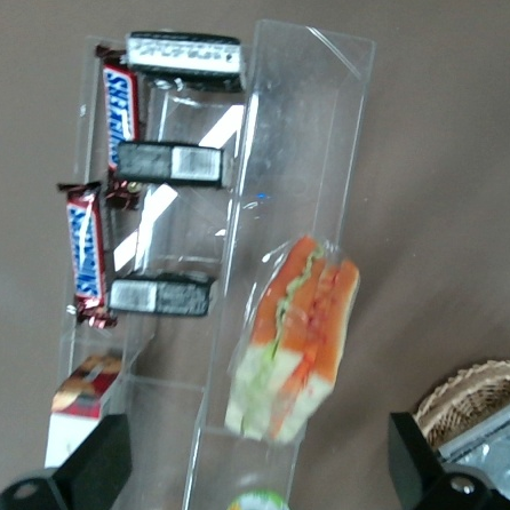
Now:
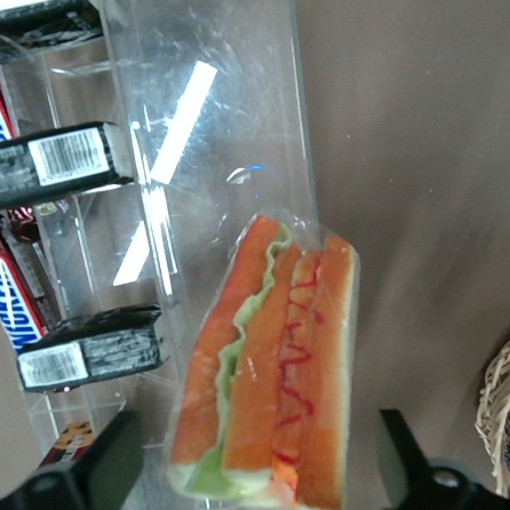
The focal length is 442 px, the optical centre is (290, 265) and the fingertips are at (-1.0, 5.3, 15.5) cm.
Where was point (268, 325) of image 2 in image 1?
[304, 296]
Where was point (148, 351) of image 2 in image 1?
[201, 303]
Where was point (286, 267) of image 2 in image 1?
[317, 269]
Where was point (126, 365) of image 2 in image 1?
[183, 309]
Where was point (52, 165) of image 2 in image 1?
[183, 166]
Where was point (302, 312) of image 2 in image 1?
[324, 296]
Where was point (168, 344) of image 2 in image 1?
[214, 303]
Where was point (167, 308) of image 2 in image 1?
[225, 277]
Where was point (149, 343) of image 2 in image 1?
[203, 298]
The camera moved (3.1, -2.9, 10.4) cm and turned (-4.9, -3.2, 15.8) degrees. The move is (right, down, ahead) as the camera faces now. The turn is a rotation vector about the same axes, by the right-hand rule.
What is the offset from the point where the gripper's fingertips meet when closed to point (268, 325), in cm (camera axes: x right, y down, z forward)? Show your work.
In image 1: (304, 296)
Lens distortion: small
With the camera's turn undone = (304, 296) rotated by (4.9, 3.2, -15.8) degrees = (331, 250)
Disparity in y = 250 - 325 = -75 px
Pixels from centre = 250 - 265 = -15 px
Depth = (focal length * move down - pixels from centre * move ahead) / disparity = (442 * (-2.9) - (-15) * 10.4) / (-75) = (-1281.8 - (-156)) / (-75) = -1125.8 / (-75) = 15.0 cm
Right of the camera = (x - centre x) * depth / focal length = (268 - 290) * 15.0 / 442 = -0.7 cm
Down from the camera = (y - centre y) * depth / focal length = (325 - 265) * 15.0 / 442 = 2.0 cm
From the fingertips = (right, down, depth) - fingertips = (-0.7, 2.0, 15.0) - (-1.0, 5.3, 15.5) = (0.3, -3.3, -0.5) cm
Between the fingers? no
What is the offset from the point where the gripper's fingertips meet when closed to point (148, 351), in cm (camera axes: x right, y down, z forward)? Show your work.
In image 1: (201, 303)
Lens distortion: small
With the camera's turn undone = (201, 303) rotated by (4.9, 3.2, -15.8) degrees = (235, 284)
Disparity in x = 235 - 148 = 87 px
Pixels from centre = 235 - 290 = -55 px
Depth = (focal length * move right - pixels from centre * move ahead) / disparity = (442 * 3.1 - (-55) * 10.4) / 87 = (1370.2 - (-572)) / 87 = 1942.2 / 87 = 22.3 cm
Right of the camera = (x - centre x) * depth / focal length = (148 - 290) * 22.3 / 442 = -7.2 cm
Down from the camera = (y - centre y) * depth / focal length = (351 - 265) * 22.3 / 442 = 4.3 cm
From the fingertips = (right, down, depth) - fingertips = (-7.2, 4.3, 22.3) - (-1.0, 5.3, 15.5) = (-6.2, -1.0, 6.8) cm
Between the fingers? no
